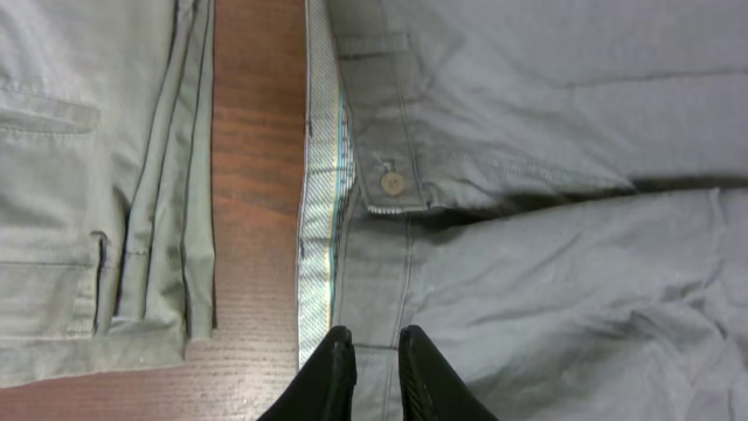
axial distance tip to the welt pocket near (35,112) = 12.1 cm.
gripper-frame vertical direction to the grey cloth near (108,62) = Up.
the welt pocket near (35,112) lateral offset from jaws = 17.3 cm to the left.
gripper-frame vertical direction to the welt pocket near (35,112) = Up.
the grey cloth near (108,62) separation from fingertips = 20.3 cm.
